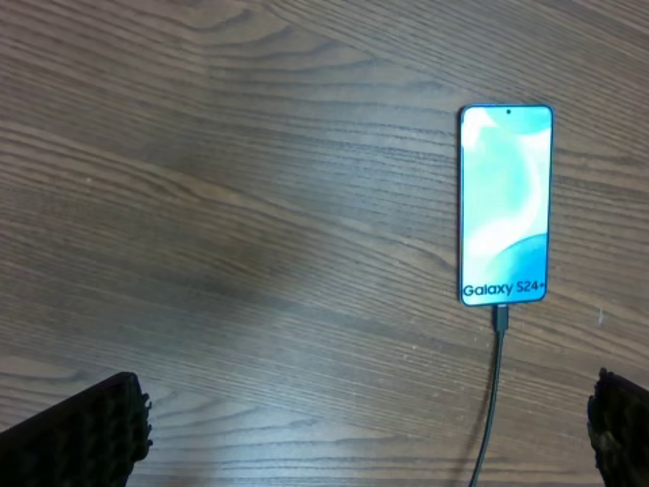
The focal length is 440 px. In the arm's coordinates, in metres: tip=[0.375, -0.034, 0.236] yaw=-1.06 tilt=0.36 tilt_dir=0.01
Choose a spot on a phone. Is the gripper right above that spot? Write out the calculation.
Phone: pixel (507, 130)
Spot straight below the gripper: (297, 242)
Error right in the image: about 0.158 m
Error up in the image: about 0.086 m
Image right, in the arm's axes = (cos(yaw), sin(yaw)) = (cos(-1.06), sin(-1.06)) = (0.489, -0.872)
Image up, in the arm's axes = (-sin(yaw), cos(yaw)) = (0.872, 0.489)
Move = error right * image right + error up * image up = 0.158 * (0.489, -0.872) + 0.086 * (0.872, 0.489) = (0.152, -0.096) m
Target = tip + move = (0.375, -0.034) + (0.152, -0.096) = (0.527, -0.130) m
Length of the move = sqrt(0.152^2 + (-0.096)^2) = 0.180 m
Lined up (within 0.02 m)? 0.180 >= 0.02, so no
